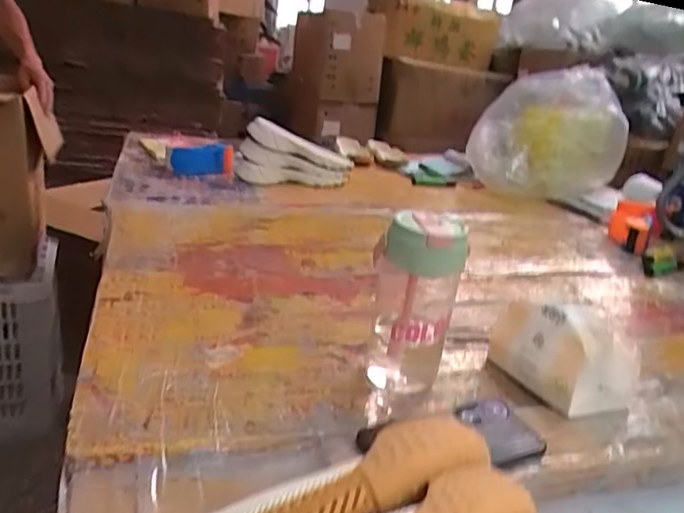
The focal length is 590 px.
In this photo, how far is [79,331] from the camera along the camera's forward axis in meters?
1.782

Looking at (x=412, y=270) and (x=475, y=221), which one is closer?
(x=412, y=270)

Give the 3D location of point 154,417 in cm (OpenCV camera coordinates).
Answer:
(-17.6, 15.1, 55.1)

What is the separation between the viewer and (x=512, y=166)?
146.5 centimetres

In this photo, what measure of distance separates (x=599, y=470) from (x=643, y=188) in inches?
39.04

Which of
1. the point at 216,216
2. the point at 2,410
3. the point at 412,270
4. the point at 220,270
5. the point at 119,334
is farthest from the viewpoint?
the point at 2,410

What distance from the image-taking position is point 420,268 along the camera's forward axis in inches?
23.54

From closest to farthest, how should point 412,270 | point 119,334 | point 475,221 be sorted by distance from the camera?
point 412,270, point 119,334, point 475,221

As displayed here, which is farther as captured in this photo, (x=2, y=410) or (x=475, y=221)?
(x=2, y=410)

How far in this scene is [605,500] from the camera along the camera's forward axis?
1.928 feet

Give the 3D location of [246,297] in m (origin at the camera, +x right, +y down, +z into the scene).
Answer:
(-0.128, 0.055, 0.787)

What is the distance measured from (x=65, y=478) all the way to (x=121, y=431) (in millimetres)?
57

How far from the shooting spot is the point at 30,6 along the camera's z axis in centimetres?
242.5

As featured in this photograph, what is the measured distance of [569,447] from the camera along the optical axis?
0.573 meters

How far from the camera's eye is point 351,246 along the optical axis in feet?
3.405

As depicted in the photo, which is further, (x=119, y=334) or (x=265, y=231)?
(x=265, y=231)

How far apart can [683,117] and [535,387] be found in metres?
2.271

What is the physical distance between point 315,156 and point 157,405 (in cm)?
93.8

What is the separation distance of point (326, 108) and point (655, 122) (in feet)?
4.839

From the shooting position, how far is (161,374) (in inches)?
24.19

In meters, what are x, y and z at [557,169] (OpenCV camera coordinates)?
(0.534, -0.217, 1.452)

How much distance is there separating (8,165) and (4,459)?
75.2cm

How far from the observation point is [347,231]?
1.167 metres
